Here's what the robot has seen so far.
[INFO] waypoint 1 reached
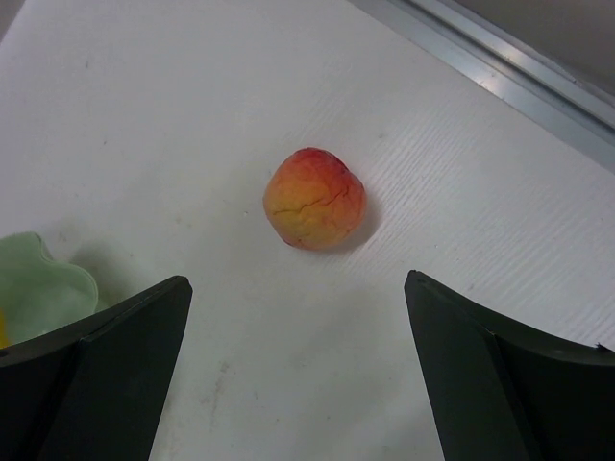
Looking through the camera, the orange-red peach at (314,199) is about 221 mm away.
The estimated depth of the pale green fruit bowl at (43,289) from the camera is 363 mm.
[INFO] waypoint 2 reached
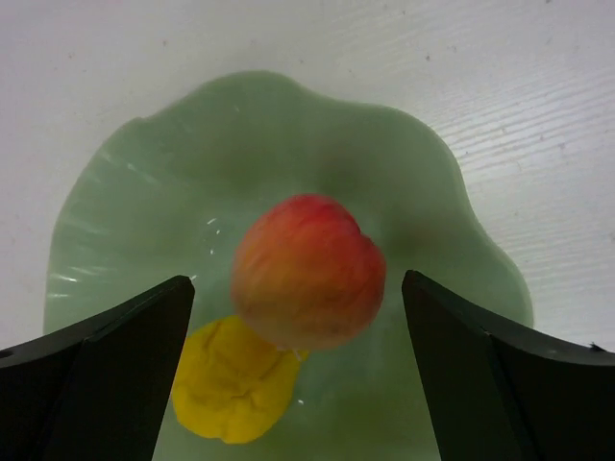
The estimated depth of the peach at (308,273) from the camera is 141 mm.
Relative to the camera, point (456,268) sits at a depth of 164 mm.
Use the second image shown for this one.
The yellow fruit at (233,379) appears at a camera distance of 191 mm.
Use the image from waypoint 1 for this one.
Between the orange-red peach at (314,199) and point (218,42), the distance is 199 mm.
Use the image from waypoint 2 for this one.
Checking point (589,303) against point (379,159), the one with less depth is point (379,159).
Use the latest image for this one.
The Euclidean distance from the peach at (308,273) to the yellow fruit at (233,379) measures 86 mm.
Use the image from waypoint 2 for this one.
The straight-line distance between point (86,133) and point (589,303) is 320 mm.
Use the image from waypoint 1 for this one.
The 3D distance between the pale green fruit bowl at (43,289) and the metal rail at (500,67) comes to 440 mm.
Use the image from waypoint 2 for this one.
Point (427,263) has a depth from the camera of 178 mm.
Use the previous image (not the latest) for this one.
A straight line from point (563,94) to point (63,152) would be 443 mm long.
